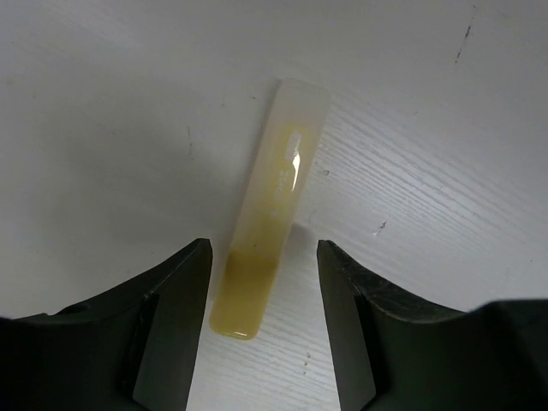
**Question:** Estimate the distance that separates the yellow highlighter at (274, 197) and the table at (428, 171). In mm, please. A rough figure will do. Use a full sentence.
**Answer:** Taking depth into account, the yellow highlighter at (274, 197) and the table at (428, 171) are 75 millimeters apart.

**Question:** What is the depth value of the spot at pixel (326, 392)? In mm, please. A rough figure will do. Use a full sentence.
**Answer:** The depth at the spot at pixel (326, 392) is 180 millimeters.

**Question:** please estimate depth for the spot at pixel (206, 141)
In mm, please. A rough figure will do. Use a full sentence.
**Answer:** The spot at pixel (206, 141) has a depth from the camera of 152 millimeters.

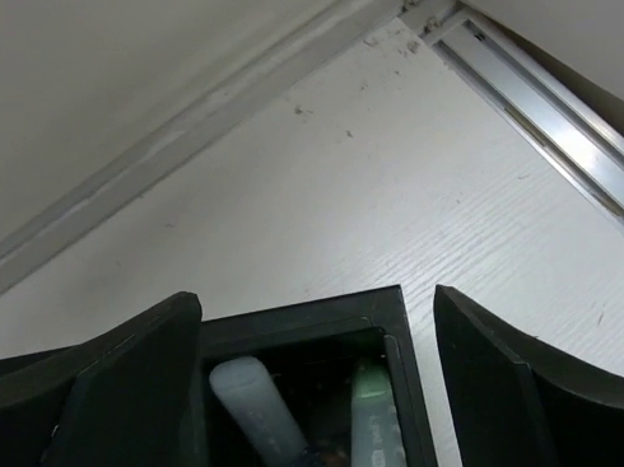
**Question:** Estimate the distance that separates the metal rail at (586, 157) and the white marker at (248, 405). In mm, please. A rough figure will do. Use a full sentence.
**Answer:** Taking depth into account, the metal rail at (586, 157) and the white marker at (248, 405) are 292 millimeters apart.

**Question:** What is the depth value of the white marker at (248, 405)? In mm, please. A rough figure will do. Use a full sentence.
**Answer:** The depth at the white marker at (248, 405) is 209 millimeters.

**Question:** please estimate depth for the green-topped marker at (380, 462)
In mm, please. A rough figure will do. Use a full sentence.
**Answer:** The green-topped marker at (380, 462) has a depth from the camera of 189 millimeters.

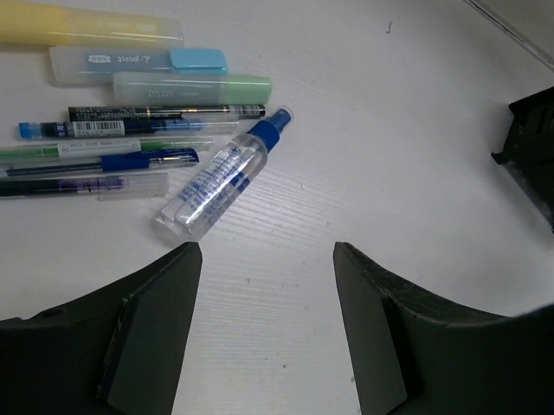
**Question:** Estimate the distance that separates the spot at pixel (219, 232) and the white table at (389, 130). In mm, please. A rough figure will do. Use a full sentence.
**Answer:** Taking depth into account, the spot at pixel (219, 232) and the white table at (389, 130) are 217 millimeters apart.

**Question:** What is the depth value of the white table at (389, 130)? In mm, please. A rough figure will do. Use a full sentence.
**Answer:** The depth at the white table at (389, 130) is 357 millimeters.

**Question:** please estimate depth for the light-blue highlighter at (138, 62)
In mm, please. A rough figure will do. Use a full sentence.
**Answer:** The light-blue highlighter at (138, 62) has a depth from the camera of 229 millimeters.

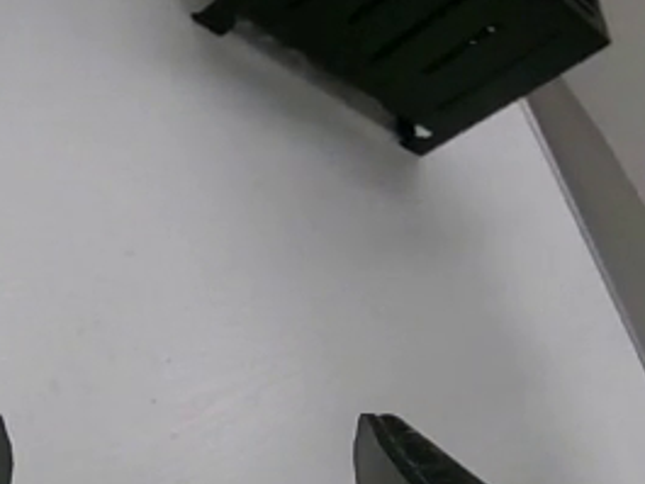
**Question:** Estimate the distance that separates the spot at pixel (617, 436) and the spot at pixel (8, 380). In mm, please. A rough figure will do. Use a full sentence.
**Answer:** Taking depth into account, the spot at pixel (617, 436) and the spot at pixel (8, 380) are 473 millimeters apart.

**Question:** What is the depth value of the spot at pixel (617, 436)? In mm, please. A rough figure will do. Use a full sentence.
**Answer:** The depth at the spot at pixel (617, 436) is 664 millimeters.

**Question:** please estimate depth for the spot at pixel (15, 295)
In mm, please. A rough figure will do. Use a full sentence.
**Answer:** The spot at pixel (15, 295) has a depth from the camera of 333 millimeters.

